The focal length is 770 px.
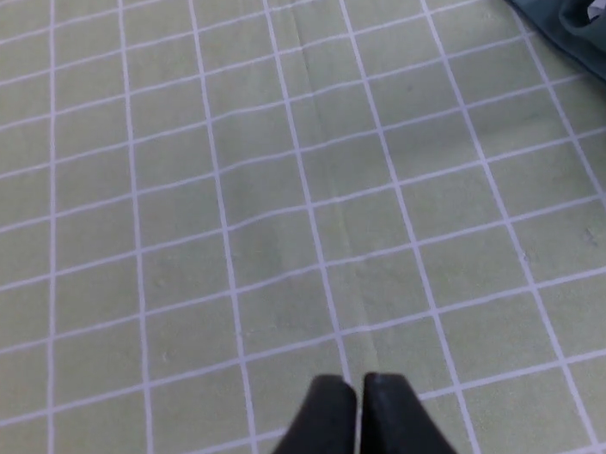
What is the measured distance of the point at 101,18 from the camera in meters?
0.53

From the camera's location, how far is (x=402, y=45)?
464 mm

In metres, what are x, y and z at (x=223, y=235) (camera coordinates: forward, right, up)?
(0.416, -0.042, -0.005)

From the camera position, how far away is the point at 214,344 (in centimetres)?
38.2

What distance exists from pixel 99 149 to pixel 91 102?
3.9cm

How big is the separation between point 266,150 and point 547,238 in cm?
16.2

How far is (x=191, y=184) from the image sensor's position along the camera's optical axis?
43.9cm

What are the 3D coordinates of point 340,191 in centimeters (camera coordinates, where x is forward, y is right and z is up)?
(41.6, 2.0, 1.9)

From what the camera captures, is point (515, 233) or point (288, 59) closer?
point (515, 233)

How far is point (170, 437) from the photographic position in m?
0.36

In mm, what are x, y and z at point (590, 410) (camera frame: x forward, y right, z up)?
(328, 124, -79)

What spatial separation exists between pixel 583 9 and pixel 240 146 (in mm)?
202

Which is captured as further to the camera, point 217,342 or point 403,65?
point 403,65

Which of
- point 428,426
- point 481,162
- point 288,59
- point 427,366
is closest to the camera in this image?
point 428,426

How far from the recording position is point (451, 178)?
40.7 cm

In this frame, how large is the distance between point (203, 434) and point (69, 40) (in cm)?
29.5

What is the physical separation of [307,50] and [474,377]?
0.23 meters

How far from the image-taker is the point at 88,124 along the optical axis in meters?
0.48

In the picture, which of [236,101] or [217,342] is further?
[236,101]

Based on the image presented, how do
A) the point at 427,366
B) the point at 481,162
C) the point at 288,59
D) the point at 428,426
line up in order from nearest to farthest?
1. the point at 428,426
2. the point at 427,366
3. the point at 481,162
4. the point at 288,59

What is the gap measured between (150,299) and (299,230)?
0.08 metres

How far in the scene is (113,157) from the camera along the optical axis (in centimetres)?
46.1

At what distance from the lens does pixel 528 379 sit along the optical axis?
1.118ft
